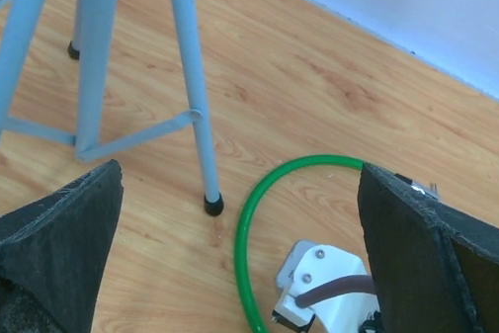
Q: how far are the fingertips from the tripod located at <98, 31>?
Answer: About 16.6 cm.
